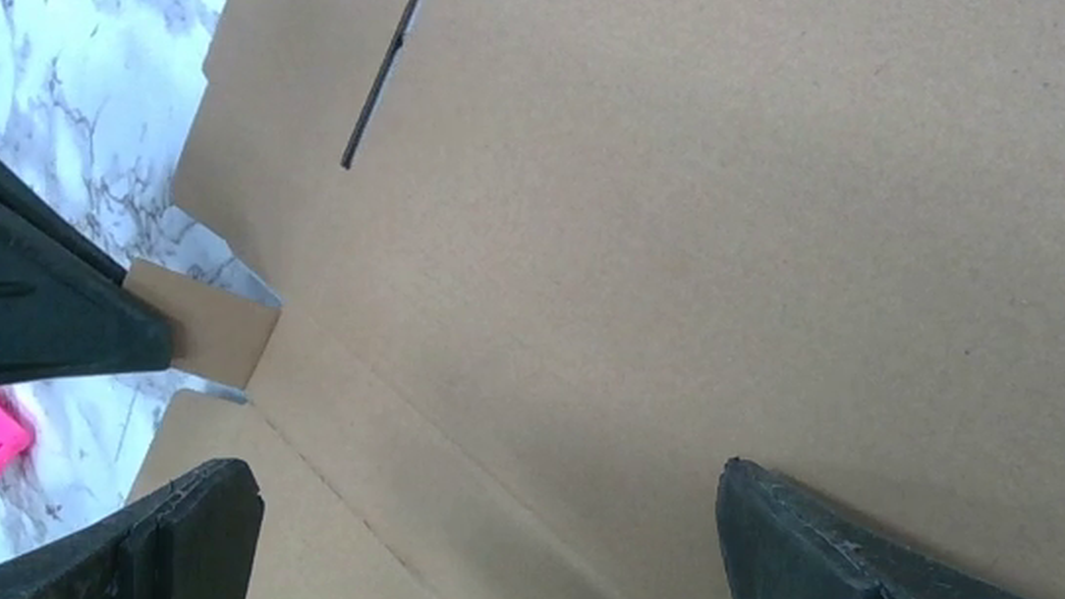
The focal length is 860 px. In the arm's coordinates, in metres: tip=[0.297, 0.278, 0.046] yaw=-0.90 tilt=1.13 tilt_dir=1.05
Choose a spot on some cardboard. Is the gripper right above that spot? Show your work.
Cardboard: pixel (836, 189)
Spot straight below the gripper: (588, 478)
Offset right in the picture ≈ 0.054 m
Offset up in the picture ≈ 0.048 m
Picture right, in the arm's axes = (cos(yaw), sin(yaw)) = (cos(-0.90), sin(-0.90)) = (0.622, -0.783)
Picture up, in the arm's axes = (-sin(yaw), cos(yaw)) = (0.783, 0.622)
Move = offset right × picture right + offset up × picture up = 0.054 × (0.622, -0.783) + 0.048 × (0.783, 0.622) = (0.071, -0.012) m
New position = tip + move = (0.297, 0.278) + (0.071, -0.012) = (0.368, 0.266) m
Distance to move = √(0.071² + (-0.012)²) = 0.072 m
Lined up (within 0.02 m)? 0.072 ≥ 0.02, so no
